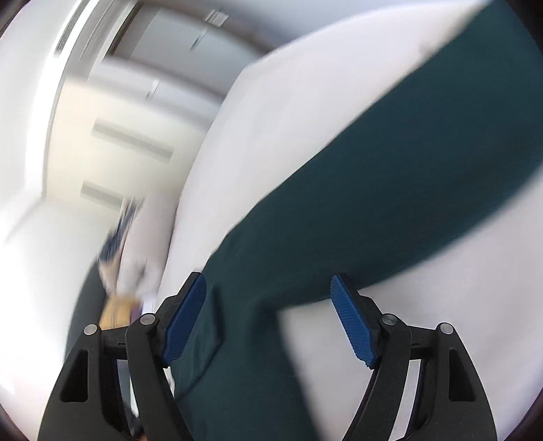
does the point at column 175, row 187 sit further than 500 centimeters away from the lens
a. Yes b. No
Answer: b.
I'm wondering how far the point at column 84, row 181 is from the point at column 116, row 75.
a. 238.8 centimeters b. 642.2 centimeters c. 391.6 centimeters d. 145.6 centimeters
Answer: d.
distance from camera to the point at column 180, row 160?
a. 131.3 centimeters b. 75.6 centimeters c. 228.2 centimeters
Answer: c.
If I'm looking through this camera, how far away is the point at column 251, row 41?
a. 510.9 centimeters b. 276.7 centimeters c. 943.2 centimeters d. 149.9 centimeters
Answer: d.
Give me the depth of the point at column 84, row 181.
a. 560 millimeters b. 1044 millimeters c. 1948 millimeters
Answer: c.
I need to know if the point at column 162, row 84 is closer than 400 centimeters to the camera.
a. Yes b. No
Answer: a.
